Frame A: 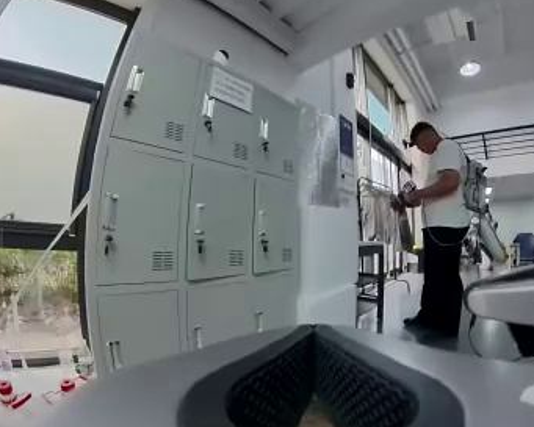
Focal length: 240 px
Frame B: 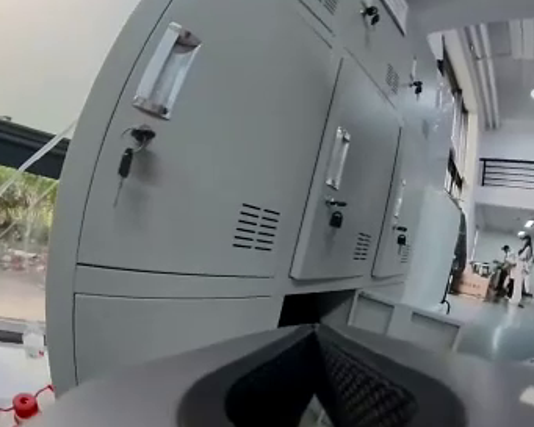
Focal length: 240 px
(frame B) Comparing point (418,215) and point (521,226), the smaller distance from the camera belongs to point (418,215).
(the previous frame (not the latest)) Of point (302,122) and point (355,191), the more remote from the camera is point (355,191).
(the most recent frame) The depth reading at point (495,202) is 4.51 meters.
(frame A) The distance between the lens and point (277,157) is 1.17 meters.
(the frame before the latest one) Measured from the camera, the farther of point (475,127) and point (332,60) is point (475,127).
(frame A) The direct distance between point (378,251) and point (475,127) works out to 6.56 meters.
